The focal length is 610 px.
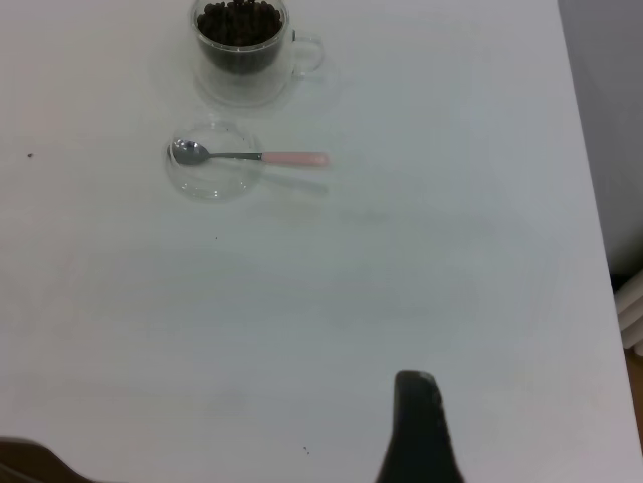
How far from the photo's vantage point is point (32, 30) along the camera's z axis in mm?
601

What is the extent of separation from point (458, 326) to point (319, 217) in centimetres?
14.7

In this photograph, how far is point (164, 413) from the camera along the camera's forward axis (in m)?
0.44

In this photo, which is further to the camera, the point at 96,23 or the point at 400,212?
the point at 96,23

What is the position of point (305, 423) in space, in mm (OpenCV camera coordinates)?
(-8, 129, 447)

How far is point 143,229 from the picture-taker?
0.51 meters

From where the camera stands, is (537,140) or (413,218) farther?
(537,140)

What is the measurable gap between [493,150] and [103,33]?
395 millimetres

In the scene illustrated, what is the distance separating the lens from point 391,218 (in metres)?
0.54

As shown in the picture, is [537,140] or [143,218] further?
[537,140]

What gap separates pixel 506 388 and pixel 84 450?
1.019 ft

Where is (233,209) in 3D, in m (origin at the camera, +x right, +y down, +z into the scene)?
(-0.071, -0.032, 0.527)

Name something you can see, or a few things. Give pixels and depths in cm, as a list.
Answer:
- pink spoon (251, 156): 55.3 cm

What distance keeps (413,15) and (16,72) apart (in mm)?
399

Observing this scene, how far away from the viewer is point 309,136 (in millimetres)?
569

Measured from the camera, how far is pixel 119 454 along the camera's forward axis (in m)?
0.43

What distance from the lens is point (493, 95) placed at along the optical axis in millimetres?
609

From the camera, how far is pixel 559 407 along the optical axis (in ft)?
1.53
